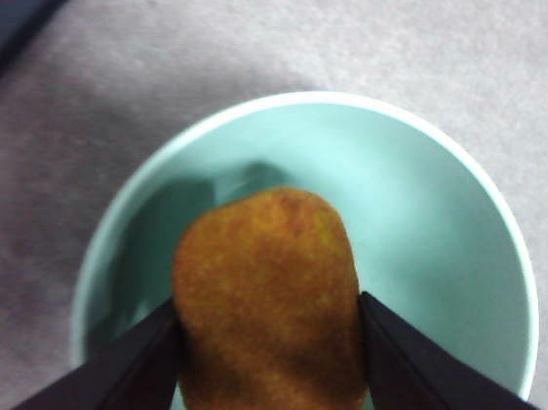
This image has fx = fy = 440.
<question>Estimate the distance that separates pixel column 406, row 95 and the golden-brown fruit at column 265, row 308. (in centimeters)</question>
<answer>about 11.9 cm</answer>
<question>Distance of the golden-brown fruit at column 265, row 308 from camera < 5 cm? (Y/N)</question>
<answer>N</answer>
<question>What's the z-distance of pixel column 406, row 95 from the camera (centimeters)?</question>
<answer>about 18.1 cm</answer>
<question>Depth-wise, which is further back, pixel column 274, row 330 or pixel column 249, row 182?</question>
<answer>pixel column 249, row 182</answer>
<question>What's the spatial distance between pixel column 111, row 371 and pixel column 274, row 330 (centimeters)?</question>
<answer>about 3.5 cm</answer>
